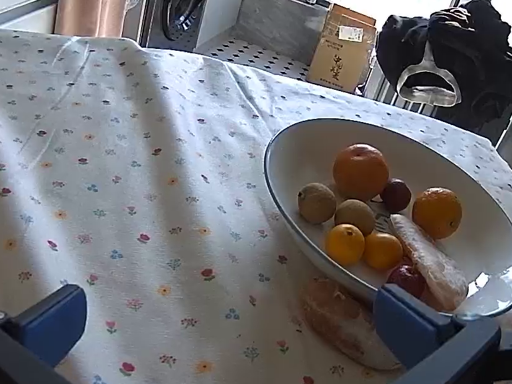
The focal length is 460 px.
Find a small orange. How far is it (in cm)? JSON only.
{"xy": [345, 243], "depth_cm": 27.0}
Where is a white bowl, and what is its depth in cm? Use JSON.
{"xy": [486, 248], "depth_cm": 31.0}
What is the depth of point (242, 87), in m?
0.47
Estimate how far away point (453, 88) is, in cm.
112.4
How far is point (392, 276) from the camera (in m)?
0.27
